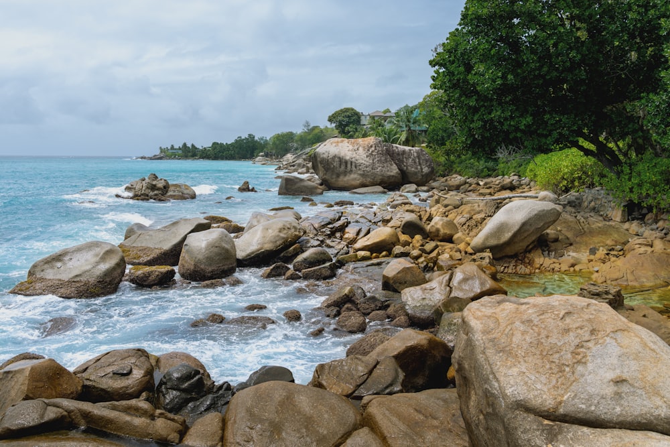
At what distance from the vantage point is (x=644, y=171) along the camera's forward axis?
12.4 metres

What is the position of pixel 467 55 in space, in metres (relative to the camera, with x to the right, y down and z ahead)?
(4.36, -5.52, 14.02)

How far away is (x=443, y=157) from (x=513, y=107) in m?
28.2

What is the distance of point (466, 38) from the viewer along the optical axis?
14.1 meters

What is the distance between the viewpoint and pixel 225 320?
8.77 meters

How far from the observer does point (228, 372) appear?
6.75 m

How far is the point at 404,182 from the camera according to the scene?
33.4 metres

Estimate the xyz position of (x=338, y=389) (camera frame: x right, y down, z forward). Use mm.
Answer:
(39, 2115, 5438)

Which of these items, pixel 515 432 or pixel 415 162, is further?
pixel 415 162

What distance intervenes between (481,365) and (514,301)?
37.8 inches

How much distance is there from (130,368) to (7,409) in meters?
1.40

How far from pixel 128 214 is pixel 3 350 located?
51.4ft

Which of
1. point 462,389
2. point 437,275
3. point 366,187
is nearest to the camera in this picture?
point 462,389

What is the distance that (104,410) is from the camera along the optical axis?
14.2 feet

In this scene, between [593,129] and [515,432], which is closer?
[515,432]

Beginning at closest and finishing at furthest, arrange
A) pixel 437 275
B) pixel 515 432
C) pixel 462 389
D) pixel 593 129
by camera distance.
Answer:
pixel 515 432
pixel 462 389
pixel 437 275
pixel 593 129

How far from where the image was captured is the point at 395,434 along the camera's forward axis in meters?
4.07

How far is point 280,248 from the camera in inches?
515

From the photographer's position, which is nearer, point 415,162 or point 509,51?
point 509,51

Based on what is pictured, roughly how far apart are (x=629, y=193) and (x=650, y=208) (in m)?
1.06

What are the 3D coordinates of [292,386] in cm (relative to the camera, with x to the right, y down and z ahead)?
(-49, 186, 486)

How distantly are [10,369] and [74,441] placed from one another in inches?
72.4

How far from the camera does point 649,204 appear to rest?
41.3 feet
